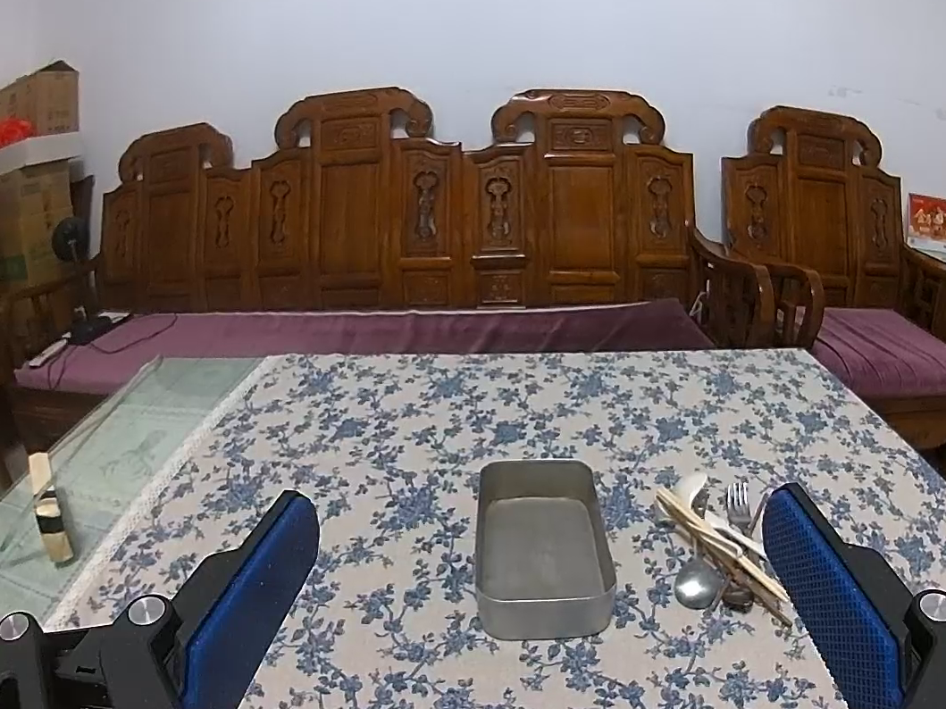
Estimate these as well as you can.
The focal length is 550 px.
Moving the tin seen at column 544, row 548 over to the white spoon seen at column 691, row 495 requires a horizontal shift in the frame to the right.
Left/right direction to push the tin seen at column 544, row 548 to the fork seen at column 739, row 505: right.
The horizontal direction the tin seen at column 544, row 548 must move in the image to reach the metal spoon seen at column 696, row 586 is right.
